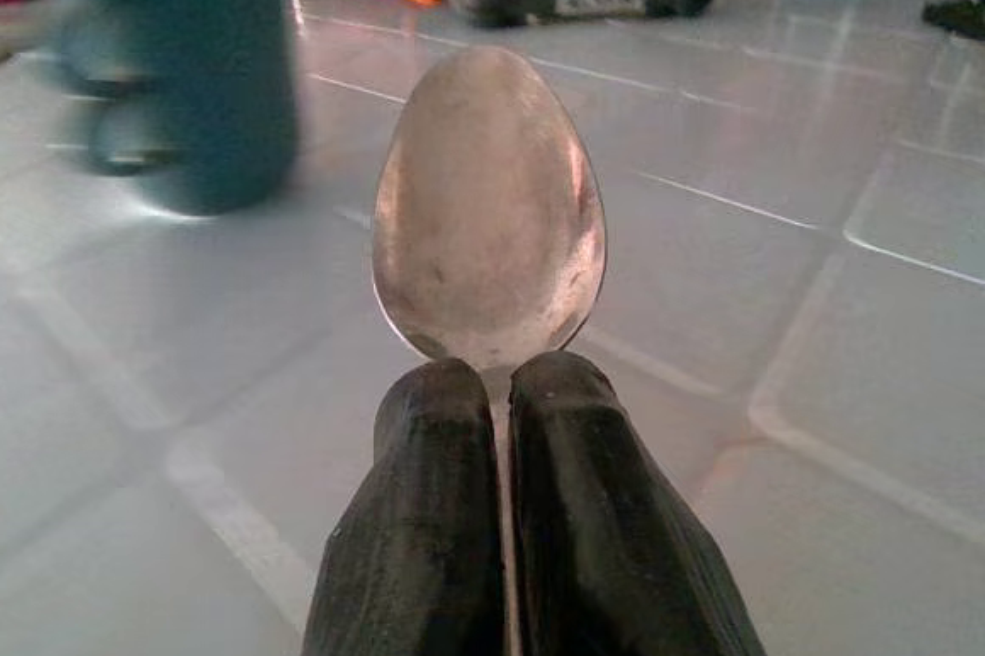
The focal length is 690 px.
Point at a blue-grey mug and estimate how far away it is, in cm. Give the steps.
Pixel: (172, 45)
Edge pixels: (58, 79), (291, 79)
Span in pixels = 291 - 58 = 233 px
True span: about 7.0 cm
Distance = focal length * true span / span in pixels = 690 * 7.0 / 233 = 20.7 cm
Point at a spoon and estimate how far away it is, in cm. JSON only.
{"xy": [488, 220], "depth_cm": 12.5}
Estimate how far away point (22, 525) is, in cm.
13.7
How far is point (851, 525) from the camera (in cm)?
12.8
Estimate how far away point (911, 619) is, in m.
0.11
